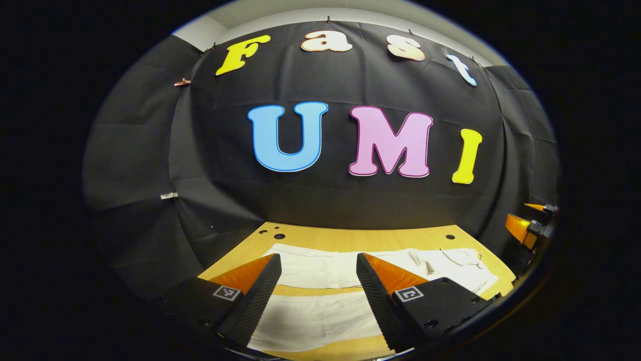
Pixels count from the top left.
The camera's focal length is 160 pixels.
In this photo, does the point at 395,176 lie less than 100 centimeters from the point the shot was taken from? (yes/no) yes
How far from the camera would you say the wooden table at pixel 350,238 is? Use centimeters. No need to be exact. 68 centimeters
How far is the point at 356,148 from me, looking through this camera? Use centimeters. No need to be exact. 59 centimeters
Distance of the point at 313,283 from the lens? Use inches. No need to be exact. 15 inches
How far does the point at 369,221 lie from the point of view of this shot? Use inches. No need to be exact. 28 inches
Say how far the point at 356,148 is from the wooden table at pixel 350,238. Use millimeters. 445 millimeters
